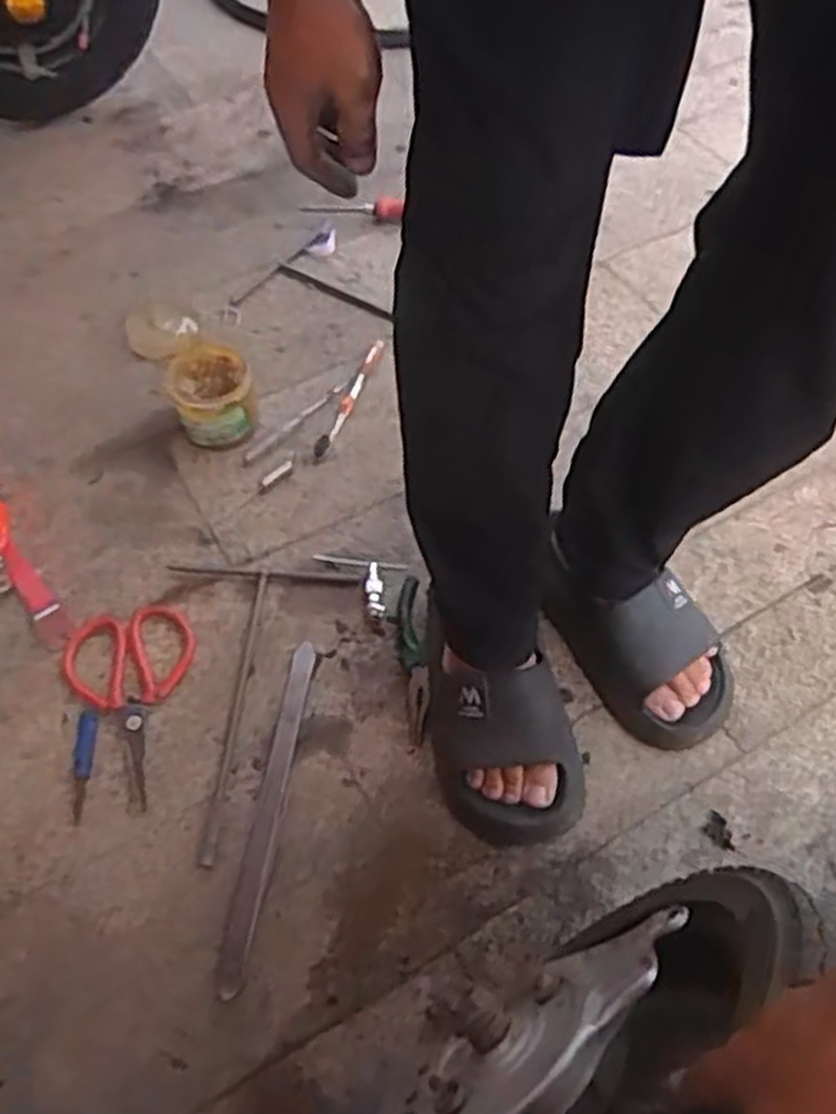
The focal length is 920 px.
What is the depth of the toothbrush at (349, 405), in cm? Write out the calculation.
Edge pixels: (379, 340), (313, 461)
Physical size across the view ≈ 15.4 cm
Size in the image = √((379 - 313)² + (461 - 340)²) = 138 px
Distance from the camera = focal length · physical size / size in the image = 920 · 15.4 / 138 = 102.7 cm
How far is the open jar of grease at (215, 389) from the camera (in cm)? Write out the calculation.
Edge pixels: (209, 341), (209, 450)
Physical size across the view ≈ 11.6 cm
Size in the image = 450 - 341 = 109 px
Distance from the camera = focal length · physical size / size in the image = 920 · 11.6 / 109 = 97.9 cm
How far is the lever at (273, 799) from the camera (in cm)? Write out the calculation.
Edge pixels: (311, 643), (223, 1000)
Physical size across the view ≈ 30.4 cm
Size in the image = √((311 - 223)² + (1000 - 643)²) = 368 px
Distance from the camera = focal length · physical size / size in the image = 920 · 30.4 / 368 = 76.0 cm
